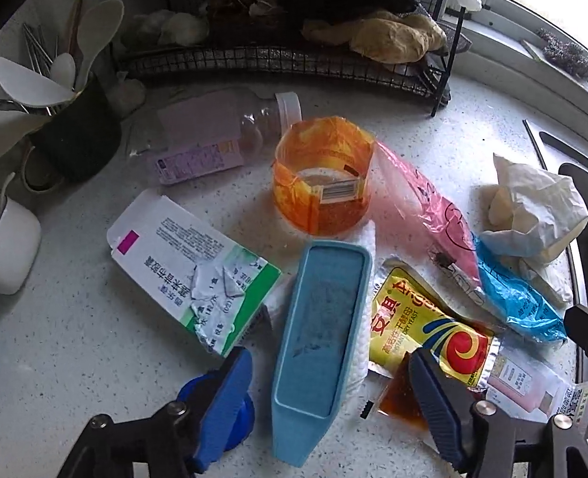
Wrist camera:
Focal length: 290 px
Now determine: the spot at pixel (262, 301) or the spot at pixel (459, 96), which is farther from the camera? -> The spot at pixel (459, 96)
How far off is the spot at pixel (459, 96) from the spot at pixel (262, 301)? -> 0.333 m
Q: distance between the spot at pixel (258, 364) and the spot at pixel (445, 175)? -> 0.206 m
Need the camera-distance difference: the spot at pixel (332, 63) minus the spot at pixel (232, 289). -> 0.093 m
Is the spot at pixel (445, 175) nearer the camera than the spot at pixel (163, 56), or is it the reverse? -> The spot at pixel (445, 175)
please estimate depth for the spot at pixel (258, 364) -> 0.153 m
